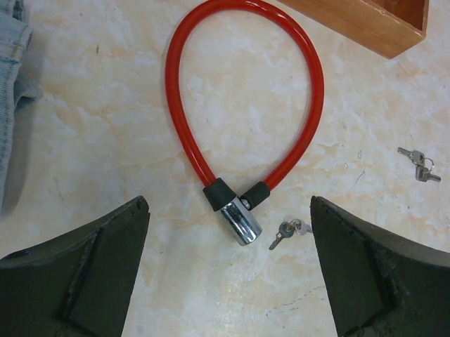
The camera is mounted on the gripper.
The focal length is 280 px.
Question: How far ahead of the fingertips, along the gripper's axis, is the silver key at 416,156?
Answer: 15.1 cm

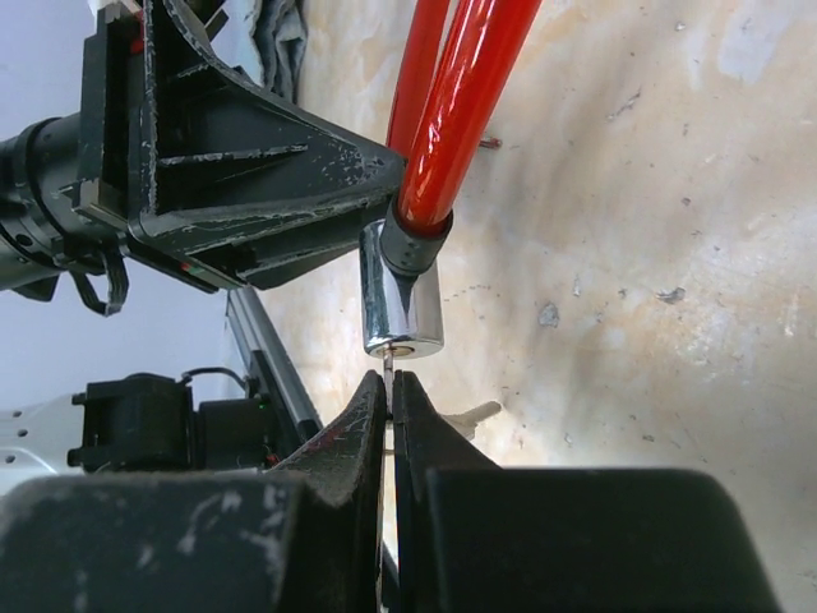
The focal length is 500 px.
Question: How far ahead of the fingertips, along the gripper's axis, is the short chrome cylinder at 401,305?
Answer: 1.0 cm

